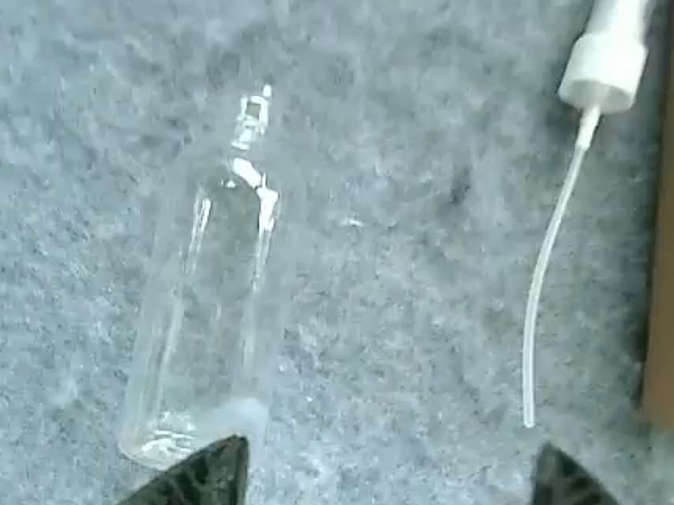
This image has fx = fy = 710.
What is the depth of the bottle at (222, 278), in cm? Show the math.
Actual span ~ 4.2 cm
Opposite edges: (153, 266), (283, 289)
Span in pixels = sqrt((283 - 153)**2 + (289 - 266)**2) = 132 px
Distance = focal length * actual span / span in pixels = 710 * 4.2 / 132 = 22.6 cm
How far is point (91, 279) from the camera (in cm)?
22.6
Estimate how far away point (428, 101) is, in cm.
23.2
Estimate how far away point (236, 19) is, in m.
0.225
